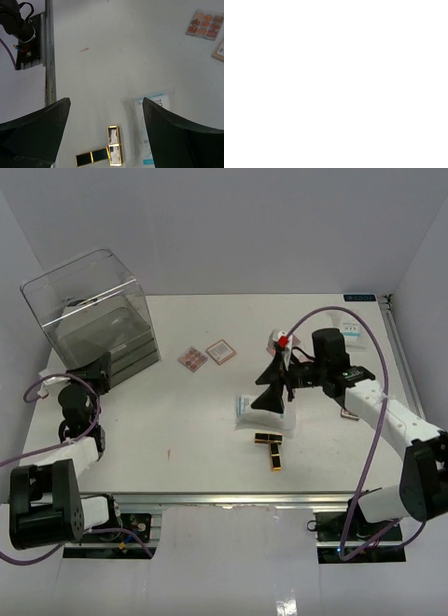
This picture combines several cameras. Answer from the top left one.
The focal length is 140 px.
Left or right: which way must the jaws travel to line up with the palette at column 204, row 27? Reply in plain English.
Should be right.

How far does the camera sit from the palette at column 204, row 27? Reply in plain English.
It's roughly 325 mm from the lens.

